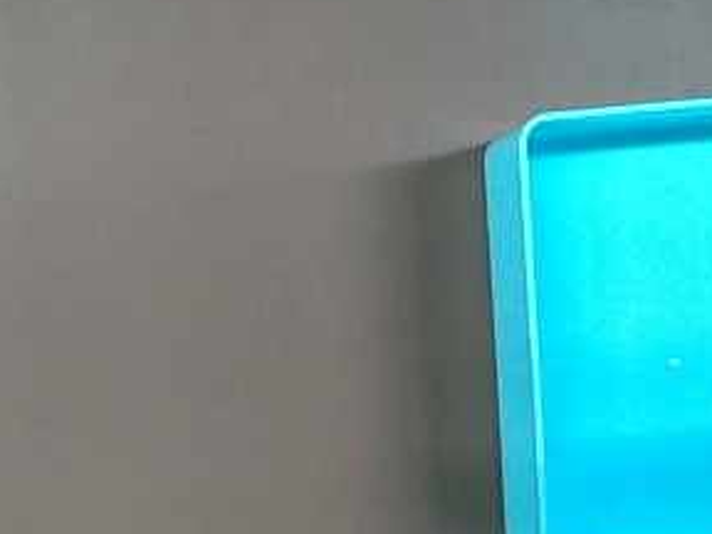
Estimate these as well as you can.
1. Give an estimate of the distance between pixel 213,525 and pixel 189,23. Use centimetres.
31.5 centimetres.
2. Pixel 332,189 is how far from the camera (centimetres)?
59.6 centimetres.
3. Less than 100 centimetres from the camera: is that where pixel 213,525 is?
Yes.
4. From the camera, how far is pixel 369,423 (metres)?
0.615 metres.
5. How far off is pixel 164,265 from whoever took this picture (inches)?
23.0 inches.
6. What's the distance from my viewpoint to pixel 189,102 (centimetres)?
57.7 centimetres.
